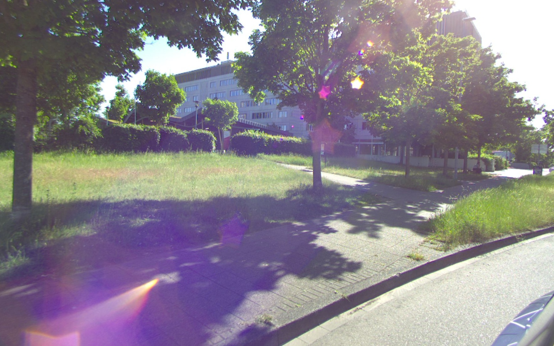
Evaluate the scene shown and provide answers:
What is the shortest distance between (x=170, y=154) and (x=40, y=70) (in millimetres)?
16908

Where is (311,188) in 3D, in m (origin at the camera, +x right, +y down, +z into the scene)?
(1.11, 0.47, 10.81)

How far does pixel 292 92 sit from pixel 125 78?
5171 mm

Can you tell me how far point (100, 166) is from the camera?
14157 millimetres

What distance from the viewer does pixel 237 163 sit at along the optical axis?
19.7m

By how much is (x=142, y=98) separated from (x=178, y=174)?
1457 centimetres

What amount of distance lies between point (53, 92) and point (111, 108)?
1089 centimetres

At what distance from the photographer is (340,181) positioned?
588 inches

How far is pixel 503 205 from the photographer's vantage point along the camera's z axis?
8043mm

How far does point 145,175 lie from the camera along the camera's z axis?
1208cm

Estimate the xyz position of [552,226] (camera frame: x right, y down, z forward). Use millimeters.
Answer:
(6354, 1185, 8054)

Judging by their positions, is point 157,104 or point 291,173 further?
point 157,104

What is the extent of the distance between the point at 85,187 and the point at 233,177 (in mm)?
5365

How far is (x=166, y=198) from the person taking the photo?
8.24 metres

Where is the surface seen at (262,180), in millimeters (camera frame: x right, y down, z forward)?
(-605, 287, 13346)

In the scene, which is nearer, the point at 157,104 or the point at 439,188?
the point at 439,188

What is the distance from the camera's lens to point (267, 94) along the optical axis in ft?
38.6

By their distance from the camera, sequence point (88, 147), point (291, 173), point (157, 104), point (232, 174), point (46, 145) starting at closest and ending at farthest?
point (232, 174) → point (291, 173) → point (46, 145) → point (88, 147) → point (157, 104)

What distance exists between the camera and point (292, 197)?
9260 millimetres

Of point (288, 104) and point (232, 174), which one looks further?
point (232, 174)

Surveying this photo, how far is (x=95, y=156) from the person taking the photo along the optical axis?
1776 cm

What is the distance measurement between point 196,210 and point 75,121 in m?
17.1

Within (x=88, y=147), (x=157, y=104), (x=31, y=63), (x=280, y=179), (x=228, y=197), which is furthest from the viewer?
(x=157, y=104)
